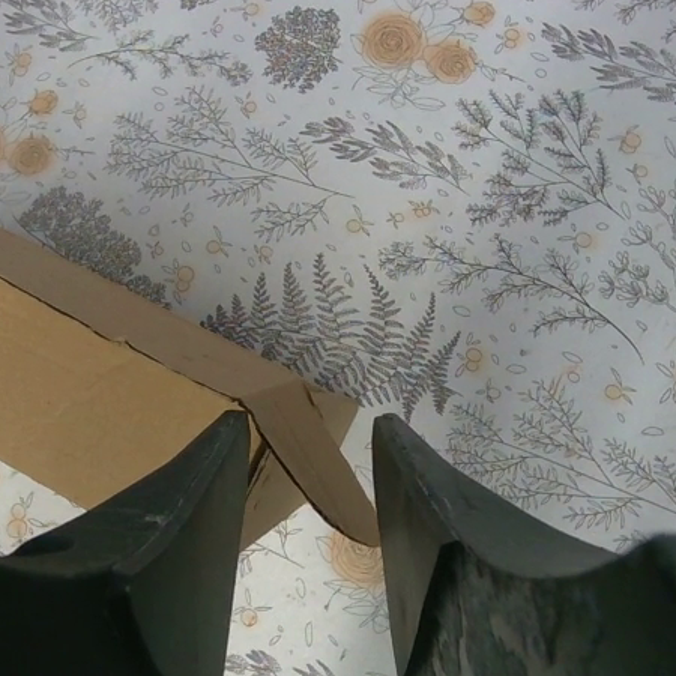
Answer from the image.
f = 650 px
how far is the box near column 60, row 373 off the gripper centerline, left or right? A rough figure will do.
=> Should be 8 centimetres left.
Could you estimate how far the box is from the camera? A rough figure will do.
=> The box sits about 21 centimetres away.
